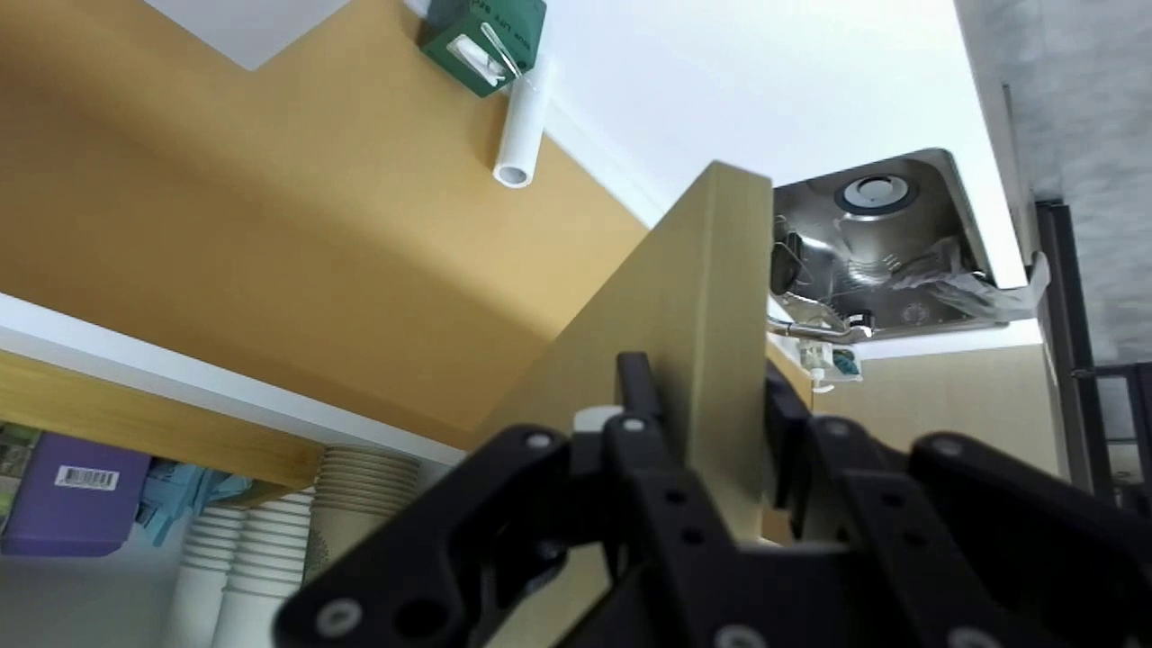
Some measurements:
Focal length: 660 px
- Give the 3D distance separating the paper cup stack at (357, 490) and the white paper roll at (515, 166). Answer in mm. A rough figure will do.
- 638 millimeters
